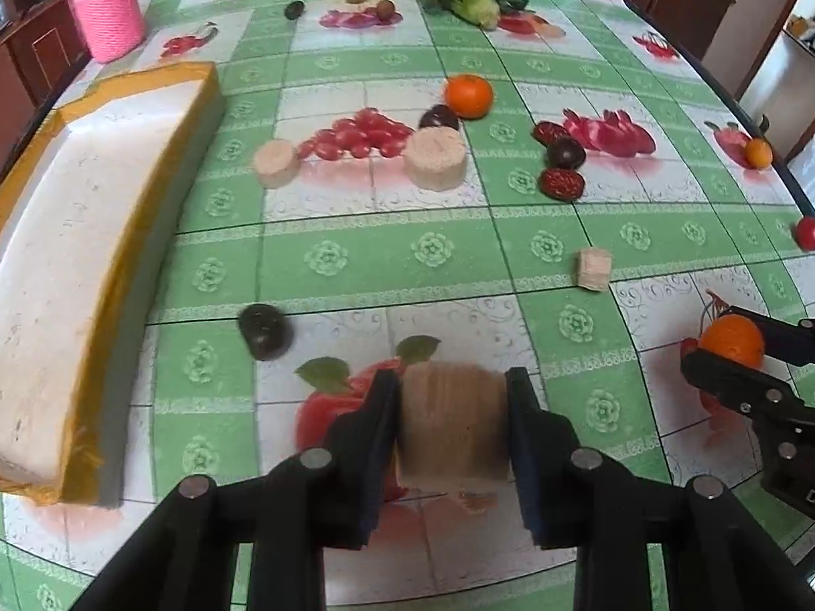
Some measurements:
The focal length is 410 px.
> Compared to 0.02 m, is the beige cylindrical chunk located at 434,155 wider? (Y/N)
Y.
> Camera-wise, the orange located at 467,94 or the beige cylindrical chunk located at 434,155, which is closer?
beige cylindrical chunk
